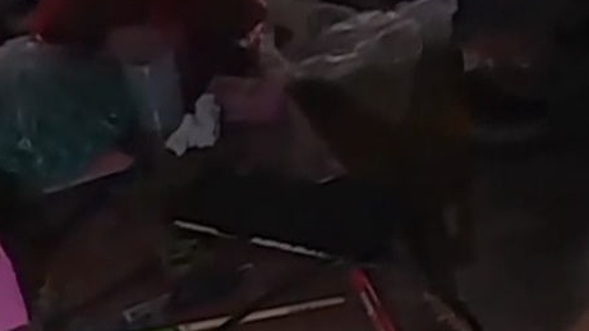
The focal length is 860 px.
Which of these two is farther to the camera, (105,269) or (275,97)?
(275,97)

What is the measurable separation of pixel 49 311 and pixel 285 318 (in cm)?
15.7

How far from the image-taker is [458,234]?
123.0 centimetres

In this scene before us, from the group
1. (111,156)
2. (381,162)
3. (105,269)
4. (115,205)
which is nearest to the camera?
(105,269)

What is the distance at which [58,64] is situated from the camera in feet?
2.500

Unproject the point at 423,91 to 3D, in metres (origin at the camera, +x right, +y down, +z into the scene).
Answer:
(0.151, -0.087, 1.032)

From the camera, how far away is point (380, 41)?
109.6 cm

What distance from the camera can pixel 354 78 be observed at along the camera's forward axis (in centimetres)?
106.3

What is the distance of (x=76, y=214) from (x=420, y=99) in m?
0.492

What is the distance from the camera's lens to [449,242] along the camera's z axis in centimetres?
121.5

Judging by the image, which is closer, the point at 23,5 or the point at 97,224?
the point at 97,224

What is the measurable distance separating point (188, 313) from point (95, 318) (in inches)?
2.35

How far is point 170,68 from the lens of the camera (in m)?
0.803

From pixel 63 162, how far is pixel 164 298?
0.205 metres

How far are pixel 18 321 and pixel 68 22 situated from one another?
0.469 m

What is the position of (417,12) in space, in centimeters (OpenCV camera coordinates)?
(15.6, -19.6, 112.7)

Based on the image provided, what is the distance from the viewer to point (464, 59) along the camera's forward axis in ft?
3.513

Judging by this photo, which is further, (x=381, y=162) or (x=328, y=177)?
(x=381, y=162)

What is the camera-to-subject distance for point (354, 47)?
109.4 cm

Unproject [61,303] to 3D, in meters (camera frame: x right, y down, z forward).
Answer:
(-0.154, 0.091, 0.555)

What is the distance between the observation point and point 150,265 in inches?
22.57

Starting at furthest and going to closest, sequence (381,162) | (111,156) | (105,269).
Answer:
1. (381,162)
2. (111,156)
3. (105,269)

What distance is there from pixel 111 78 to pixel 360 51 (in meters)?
0.412
